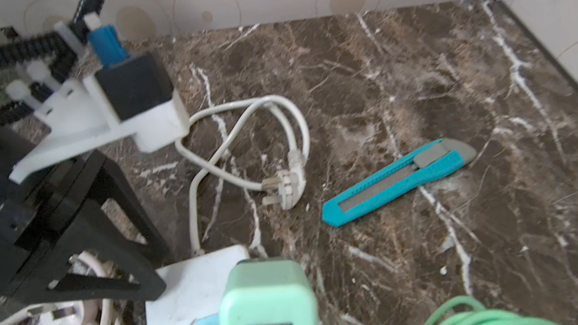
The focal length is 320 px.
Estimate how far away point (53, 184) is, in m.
0.173
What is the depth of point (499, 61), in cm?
38.5
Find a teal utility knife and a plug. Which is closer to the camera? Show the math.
Teal utility knife: at (445, 154), depth ~ 29.9 cm
Plug: at (284, 186), depth ~ 27.0 cm
Depths: 27.0 < 29.9
Closer: plug
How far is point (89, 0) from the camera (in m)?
0.150
